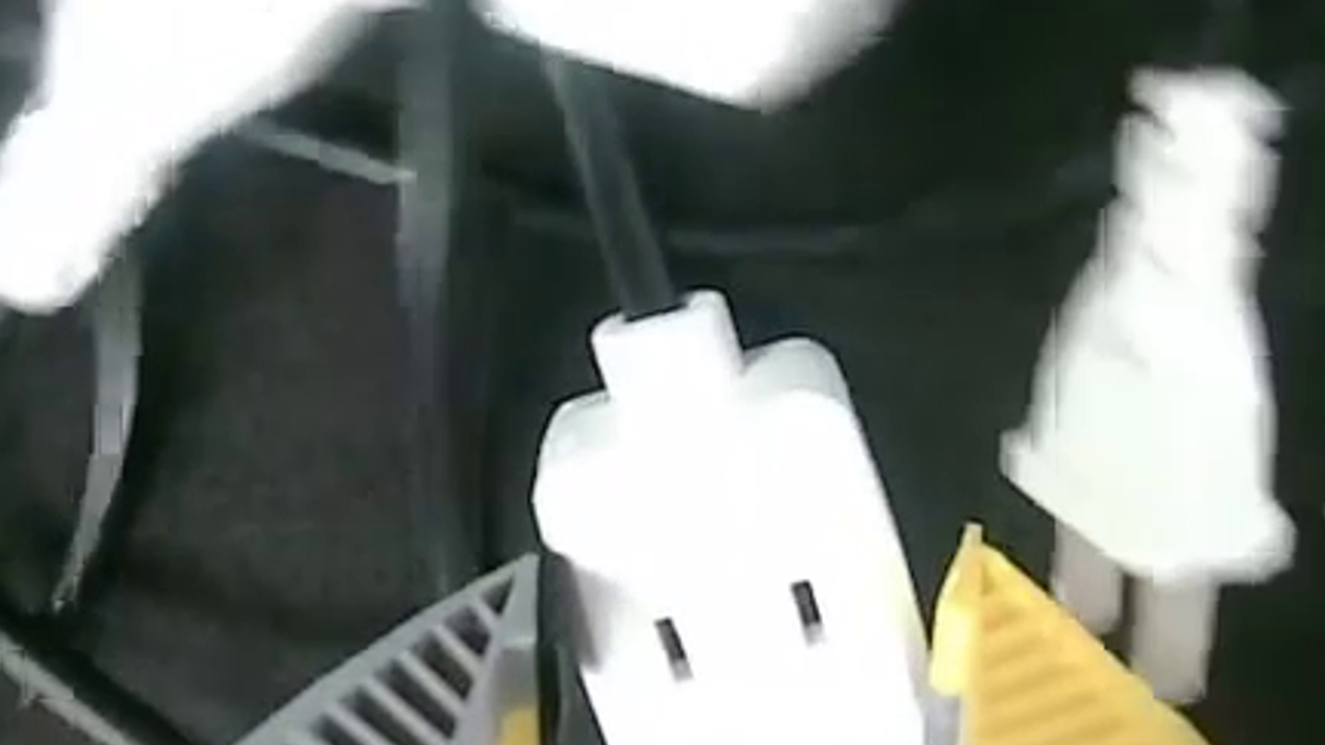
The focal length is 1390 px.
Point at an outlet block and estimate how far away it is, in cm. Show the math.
Pixel: (740, 712)
Opposite edges: (579, 652), (903, 560)
Size in the image = √((903 - 579)² + (652 - 560)²) = 337 px
Actual size ≈ 2.9 cm
Depth = focal length · actual size / size in the image = 1390 · 2.9 / 337 = 12.0 cm
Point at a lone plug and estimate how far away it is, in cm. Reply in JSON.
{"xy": [1170, 406], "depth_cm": 11.2}
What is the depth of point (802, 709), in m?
0.123
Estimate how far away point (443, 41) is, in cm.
11.2
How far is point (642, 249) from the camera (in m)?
0.117
